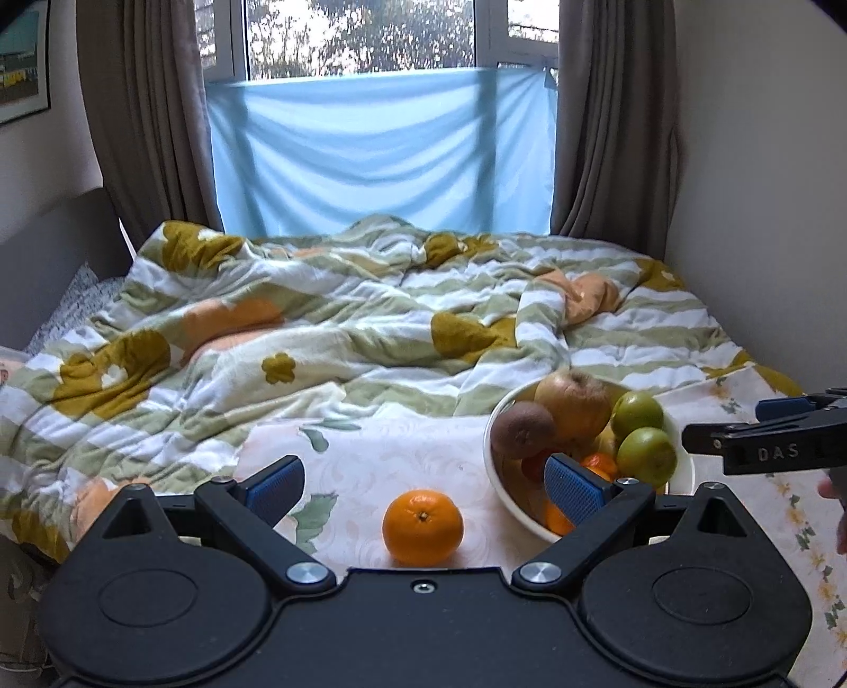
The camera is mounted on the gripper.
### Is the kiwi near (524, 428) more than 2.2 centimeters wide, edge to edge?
Yes.

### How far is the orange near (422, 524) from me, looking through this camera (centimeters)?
Its depth is about 25.3 centimeters.

